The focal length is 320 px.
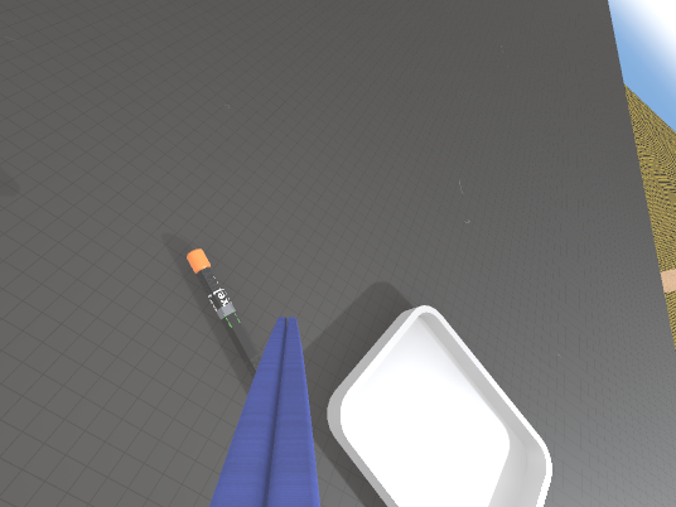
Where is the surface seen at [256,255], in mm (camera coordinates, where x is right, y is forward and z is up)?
(-58, 218, 0)

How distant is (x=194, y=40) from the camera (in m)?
0.259

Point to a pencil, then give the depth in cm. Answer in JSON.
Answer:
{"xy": [225, 309], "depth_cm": 18.7}

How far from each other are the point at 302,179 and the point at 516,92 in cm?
45.2

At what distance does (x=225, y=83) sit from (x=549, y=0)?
0.996 meters

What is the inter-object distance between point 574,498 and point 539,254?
0.224 metres

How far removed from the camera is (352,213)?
27.2 centimetres

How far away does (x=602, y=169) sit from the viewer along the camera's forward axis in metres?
0.561

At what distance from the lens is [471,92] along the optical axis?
451 mm

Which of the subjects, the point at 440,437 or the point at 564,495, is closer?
the point at 440,437

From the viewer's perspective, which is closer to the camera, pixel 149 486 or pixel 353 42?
pixel 149 486

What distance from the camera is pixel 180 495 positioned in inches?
6.19

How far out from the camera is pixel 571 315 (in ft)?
1.196

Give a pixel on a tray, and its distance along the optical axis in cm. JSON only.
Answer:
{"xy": [440, 438], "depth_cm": 23.3}

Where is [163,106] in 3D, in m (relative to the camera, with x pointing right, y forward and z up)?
(-0.130, 0.224, 0.109)

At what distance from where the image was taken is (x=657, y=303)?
1.536ft

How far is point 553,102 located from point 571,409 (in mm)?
511

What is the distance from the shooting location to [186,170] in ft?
0.706

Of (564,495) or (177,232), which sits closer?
(177,232)
